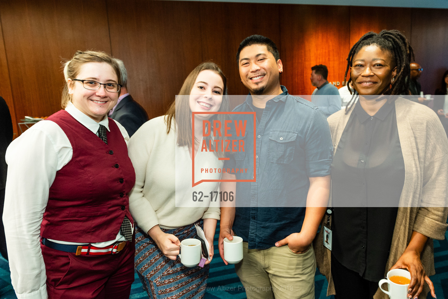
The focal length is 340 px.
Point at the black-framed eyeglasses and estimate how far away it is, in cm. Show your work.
Location: (98, 85)
Edge pixels: (71, 79), (119, 88)
Apparent size = sqrt((119 - 71)^2 + (88 - 79)^2) = 49 px
Actual size ≈ 14.7 cm
Depth = focal length * actual size / apparent size = 340 * 14.7 / 49 = 102.0 cm
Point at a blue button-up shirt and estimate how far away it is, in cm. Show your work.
Location: (279, 167)
Edge pixels: (257, 248), (298, 97)
Apparent size = sqrt((298 - 257)^2 + (248 - 97)^2) = 156 px
Actual size ≈ 53.2 cm
Depth = focal length * actual size / apparent size = 340 * 53.2 / 156 = 115.9 cm
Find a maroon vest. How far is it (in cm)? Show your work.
Location: (89, 185)
Edge pixels: (80, 242), (109, 118)
Apparent size = sqrt((109 - 80)^2 + (242 - 118)^2) = 127 px
Actual size ≈ 36.4 cm
Depth = focal length * actual size / apparent size = 340 * 36.4 / 127 = 97.4 cm
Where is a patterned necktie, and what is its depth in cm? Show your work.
Location: (126, 221)
Edge pixels: (100, 124), (128, 240)
Apparent size = sqrt((128 - 100)^2 + (240 - 124)^2) = 119 px
Actual size ≈ 36.9 cm
Depth = focal length * actual size / apparent size = 340 * 36.9 / 119 = 105.4 cm
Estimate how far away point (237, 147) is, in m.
1.20
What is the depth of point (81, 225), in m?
0.96
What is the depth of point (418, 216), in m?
1.04
